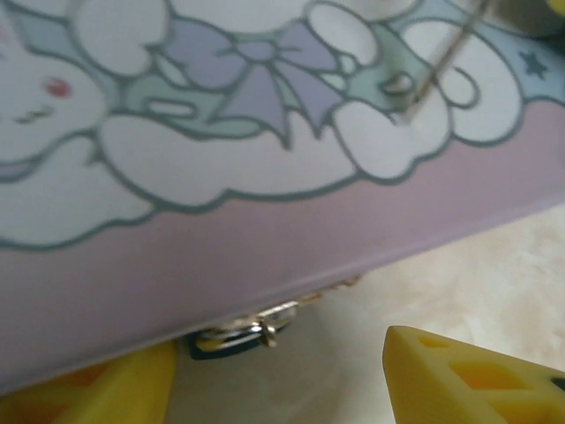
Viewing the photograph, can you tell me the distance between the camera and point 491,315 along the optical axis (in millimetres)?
131

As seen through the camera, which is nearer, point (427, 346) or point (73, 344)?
point (73, 344)

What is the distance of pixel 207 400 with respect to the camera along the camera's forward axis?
95 millimetres

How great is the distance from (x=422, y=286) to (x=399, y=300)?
0.038 ft

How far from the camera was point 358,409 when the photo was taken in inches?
4.19

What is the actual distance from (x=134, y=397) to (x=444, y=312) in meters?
0.105

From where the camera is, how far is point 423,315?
122 millimetres

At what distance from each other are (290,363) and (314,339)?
0.035 ft

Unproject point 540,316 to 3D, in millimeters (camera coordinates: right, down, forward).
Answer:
(106, 41, 137)

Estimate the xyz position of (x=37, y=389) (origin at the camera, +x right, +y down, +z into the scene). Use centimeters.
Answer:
(-4.1, 3.0, 5.9)

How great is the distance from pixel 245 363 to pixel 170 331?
0.046 m

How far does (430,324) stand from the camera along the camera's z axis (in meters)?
0.122

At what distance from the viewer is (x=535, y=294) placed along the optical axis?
140 mm

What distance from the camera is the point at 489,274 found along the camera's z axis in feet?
0.446

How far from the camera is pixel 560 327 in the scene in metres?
0.138

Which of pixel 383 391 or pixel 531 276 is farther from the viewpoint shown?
pixel 531 276

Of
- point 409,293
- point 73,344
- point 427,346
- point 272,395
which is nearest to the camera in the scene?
point 73,344
